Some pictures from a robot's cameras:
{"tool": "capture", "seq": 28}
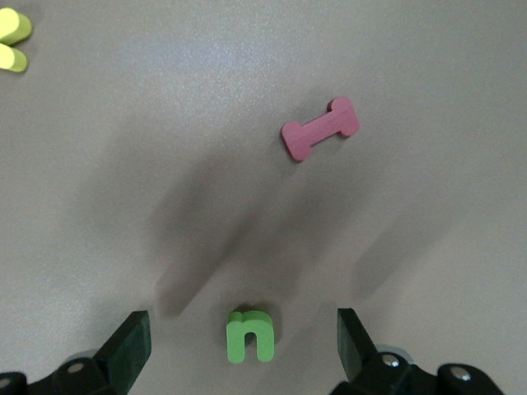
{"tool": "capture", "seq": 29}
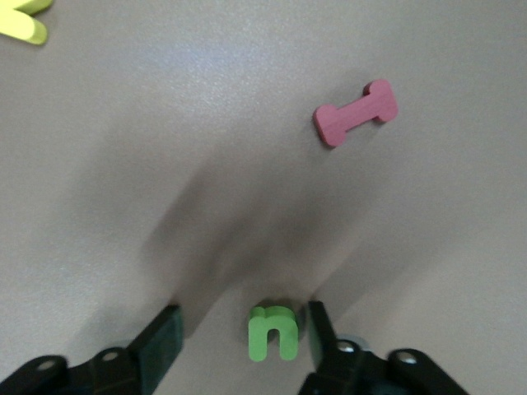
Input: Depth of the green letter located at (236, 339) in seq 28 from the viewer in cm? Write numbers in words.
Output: fifteen centimetres
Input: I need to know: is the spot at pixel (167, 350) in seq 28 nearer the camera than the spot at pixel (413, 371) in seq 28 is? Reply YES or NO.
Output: NO
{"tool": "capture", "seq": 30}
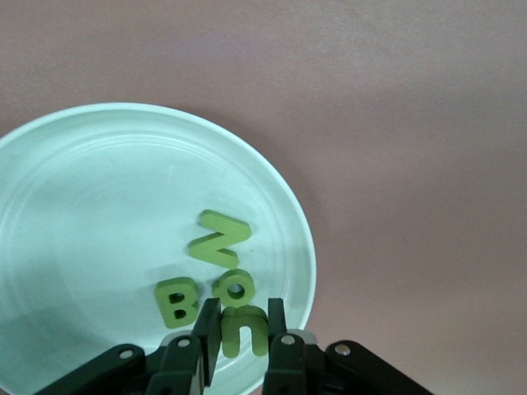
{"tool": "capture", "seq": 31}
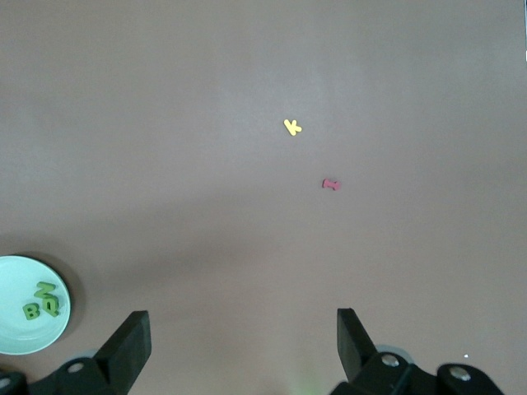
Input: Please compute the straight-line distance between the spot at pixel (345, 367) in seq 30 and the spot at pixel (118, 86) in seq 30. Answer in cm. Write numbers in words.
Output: seventeen centimetres
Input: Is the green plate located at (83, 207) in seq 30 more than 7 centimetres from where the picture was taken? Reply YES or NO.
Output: YES
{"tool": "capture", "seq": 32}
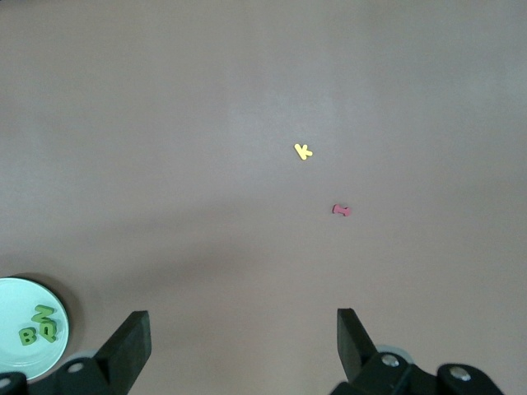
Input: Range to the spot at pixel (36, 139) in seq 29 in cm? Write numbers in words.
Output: thirteen centimetres
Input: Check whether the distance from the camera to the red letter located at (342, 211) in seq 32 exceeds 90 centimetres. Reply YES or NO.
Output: NO
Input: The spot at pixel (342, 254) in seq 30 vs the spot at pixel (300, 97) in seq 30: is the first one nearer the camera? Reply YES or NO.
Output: NO
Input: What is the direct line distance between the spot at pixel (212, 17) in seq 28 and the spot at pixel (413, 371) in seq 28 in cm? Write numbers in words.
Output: fifteen centimetres
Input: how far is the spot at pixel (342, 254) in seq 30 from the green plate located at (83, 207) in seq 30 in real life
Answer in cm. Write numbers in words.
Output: sixteen centimetres
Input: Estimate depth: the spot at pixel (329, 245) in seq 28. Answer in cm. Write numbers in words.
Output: fifteen centimetres
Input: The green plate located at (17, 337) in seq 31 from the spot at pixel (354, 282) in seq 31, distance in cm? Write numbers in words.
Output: sixty-nine centimetres
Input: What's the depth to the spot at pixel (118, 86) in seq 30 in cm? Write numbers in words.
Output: seventeen centimetres
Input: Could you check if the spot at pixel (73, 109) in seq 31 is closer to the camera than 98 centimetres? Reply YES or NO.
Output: YES
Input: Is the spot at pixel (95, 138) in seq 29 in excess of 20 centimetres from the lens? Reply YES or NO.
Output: NO
